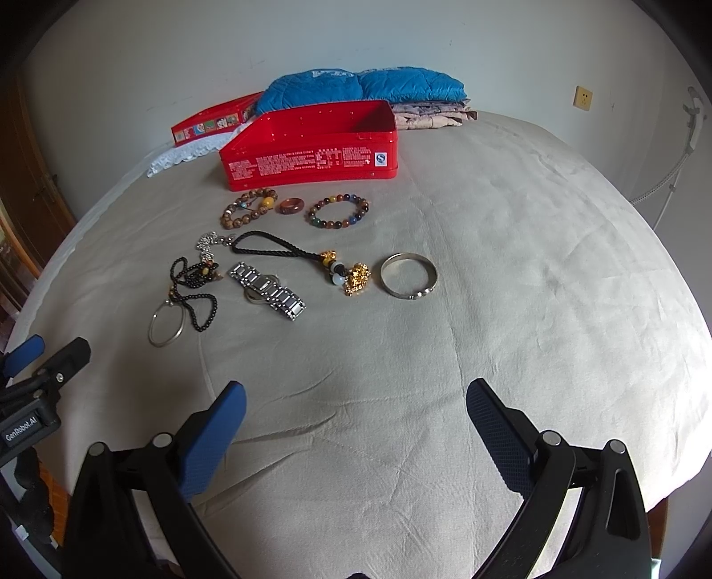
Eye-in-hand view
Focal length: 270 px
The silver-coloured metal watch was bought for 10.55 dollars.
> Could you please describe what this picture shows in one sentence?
Several bracelets, a silver-coloured watch and other pieces of jewellery are laid out on a pale covered surface in front of an open red box, with folded fabrics behind it and black gripper jaws in the foreground.
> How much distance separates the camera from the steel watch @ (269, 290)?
21.7 centimetres.
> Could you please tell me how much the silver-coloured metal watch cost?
The silver-coloured metal watch cost 10.55 dollars.
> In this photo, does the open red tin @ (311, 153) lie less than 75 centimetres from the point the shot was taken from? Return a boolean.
True
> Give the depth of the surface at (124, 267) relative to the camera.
27.6 centimetres.
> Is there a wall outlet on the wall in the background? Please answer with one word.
Yes
